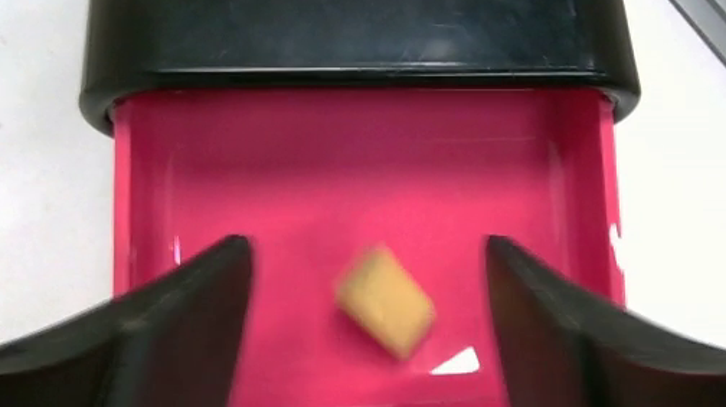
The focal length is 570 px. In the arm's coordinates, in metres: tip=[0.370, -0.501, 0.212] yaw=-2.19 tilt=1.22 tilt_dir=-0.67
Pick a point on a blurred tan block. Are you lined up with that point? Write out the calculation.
Blurred tan block: at (386, 301)
Going straight down, the gripper lands at: (353, 282)
Offset right in the image ≈ 0.012 m
Offset up in the image ≈ -0.006 m
Image right, in the arm's axes = (cos(yaw), sin(yaw)) = (cos(-2.19), sin(-2.19)) = (-0.580, -0.814)
Image up, in the arm's axes = (-sin(yaw), cos(yaw)) = (0.814, -0.580)
Move = offset right · image right + offset up · image up = 0.012 · (-0.580, -0.814) + (-0.006) · (0.814, -0.580) = (-0.012, -0.006) m
New position = tip + move = (0.370, -0.501) + (-0.012, -0.006) = (0.358, -0.507) m
Length of the move = √((-0.012)² + (-0.006)²) = 0.013 m
Lined up (within 0.02 m)? 0.013 < 0.02, so yes
